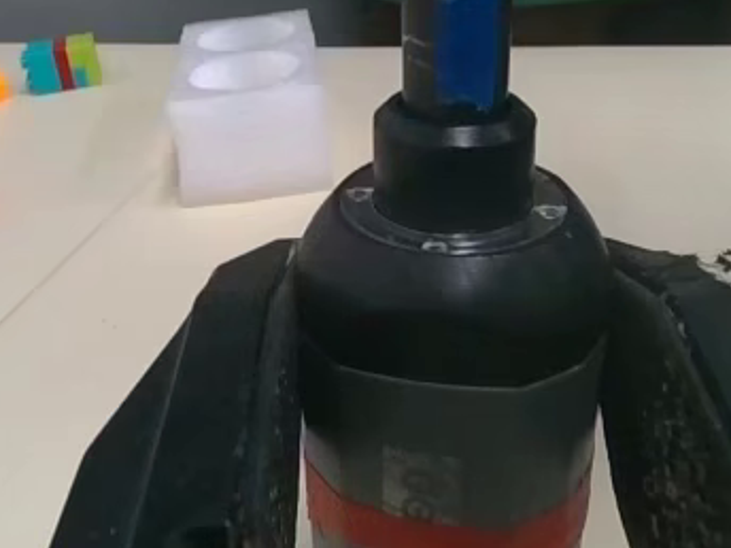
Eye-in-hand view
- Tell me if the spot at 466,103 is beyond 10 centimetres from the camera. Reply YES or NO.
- NO
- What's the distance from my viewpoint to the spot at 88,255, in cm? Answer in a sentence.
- The spot at 88,255 sits 40.3 centimetres from the camera.
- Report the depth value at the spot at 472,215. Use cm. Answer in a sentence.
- The spot at 472,215 appears at a camera distance of 7.8 centimetres.
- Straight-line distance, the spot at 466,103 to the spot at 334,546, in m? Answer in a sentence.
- The vector from the spot at 466,103 to the spot at 334,546 has a length of 0.053 metres.
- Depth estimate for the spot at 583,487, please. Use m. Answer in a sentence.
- From where the picture was taken, the spot at 583,487 is about 0.093 metres away.
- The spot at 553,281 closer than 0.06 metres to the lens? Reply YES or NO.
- NO
